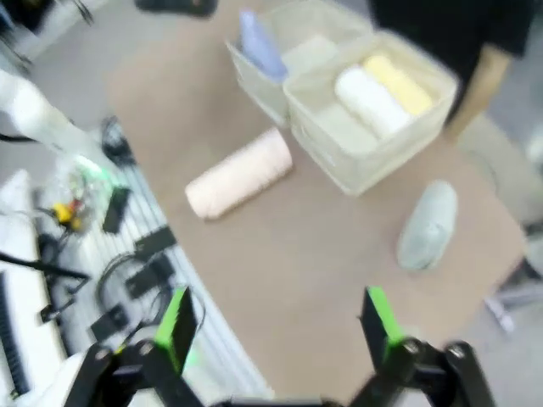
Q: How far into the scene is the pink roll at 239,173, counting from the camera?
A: The camera is 56.5 cm from the pink roll at 239,173.
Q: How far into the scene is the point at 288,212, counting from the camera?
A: The camera is 59.8 cm from the point at 288,212.
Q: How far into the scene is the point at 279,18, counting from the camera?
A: The camera is 65.0 cm from the point at 279,18.
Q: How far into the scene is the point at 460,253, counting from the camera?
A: The camera is 50.9 cm from the point at 460,253.
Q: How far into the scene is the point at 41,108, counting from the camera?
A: The camera is 63.0 cm from the point at 41,108.
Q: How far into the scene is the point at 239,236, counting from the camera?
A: The camera is 59.9 cm from the point at 239,236.
